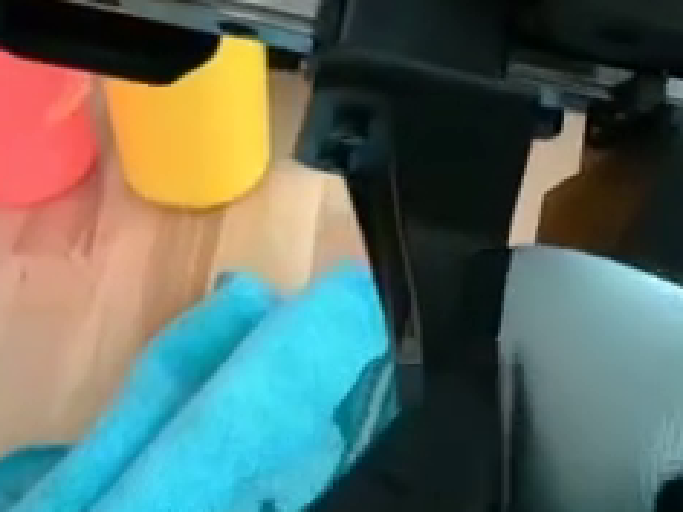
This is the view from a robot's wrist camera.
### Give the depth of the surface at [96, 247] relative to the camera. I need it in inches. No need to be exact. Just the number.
18

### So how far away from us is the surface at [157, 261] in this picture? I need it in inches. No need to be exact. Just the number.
17

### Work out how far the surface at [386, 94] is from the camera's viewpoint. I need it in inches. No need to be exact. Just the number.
5

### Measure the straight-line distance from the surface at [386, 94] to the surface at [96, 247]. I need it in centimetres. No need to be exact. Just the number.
34

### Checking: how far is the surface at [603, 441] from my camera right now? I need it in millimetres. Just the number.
81

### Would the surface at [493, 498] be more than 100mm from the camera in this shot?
no

